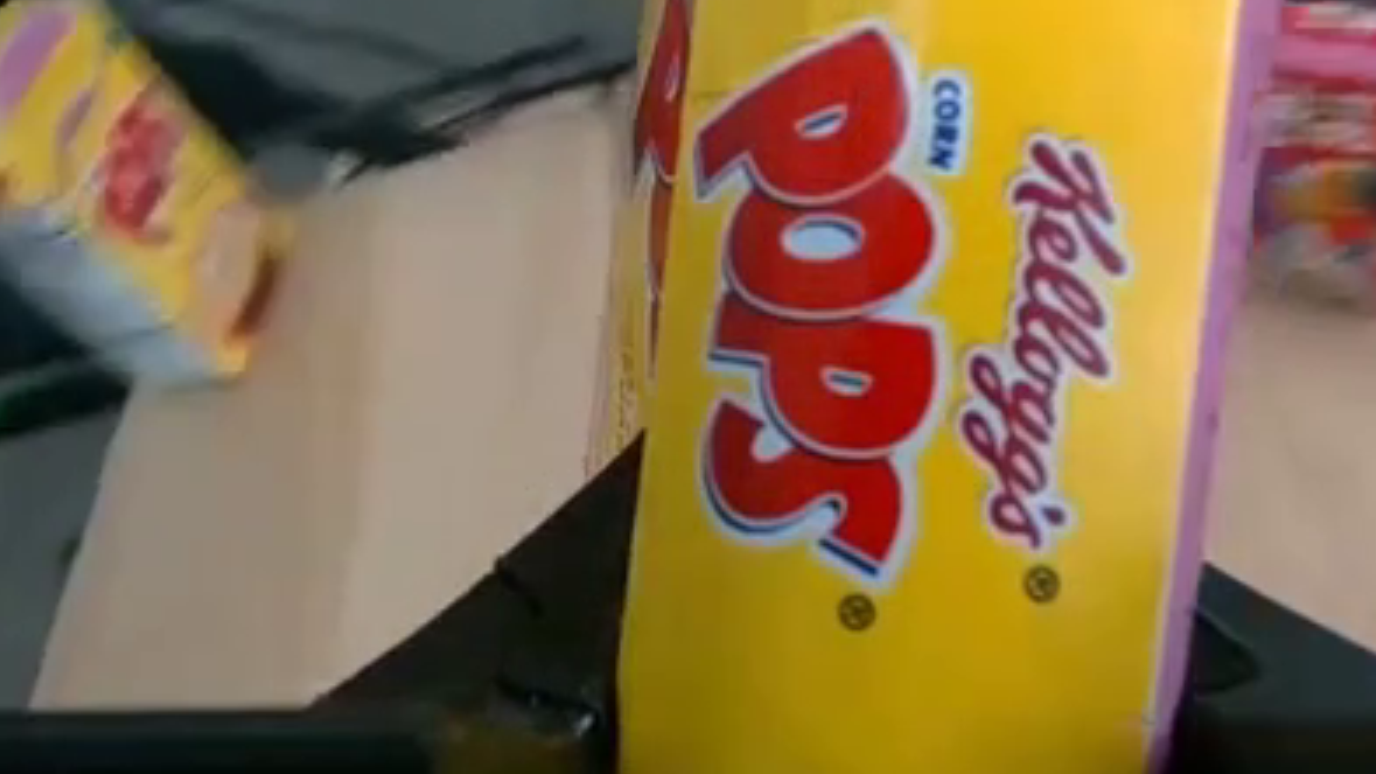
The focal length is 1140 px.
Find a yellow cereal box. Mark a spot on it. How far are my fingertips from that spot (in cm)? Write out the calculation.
Where the fingertips would meet: pixel (825, 471), depth ≈ 10.9 cm
Yellow cereal box: pixel (68, 162), depth ≈ 35.6 cm
Forward = object depth − fingertip depth = 35.6 − 10.9 = 24.7 cm
Right of the fingertips ≈ -21.5 cm
Down from the fingertips ≈ -5.5 cm
Distance = √(forward² + right² + down²) = √(24.7² + (-21.5)² + (-5.5)²) = 33.2 cm
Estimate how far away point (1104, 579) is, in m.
0.06
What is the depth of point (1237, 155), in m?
0.07
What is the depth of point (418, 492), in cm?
36.1
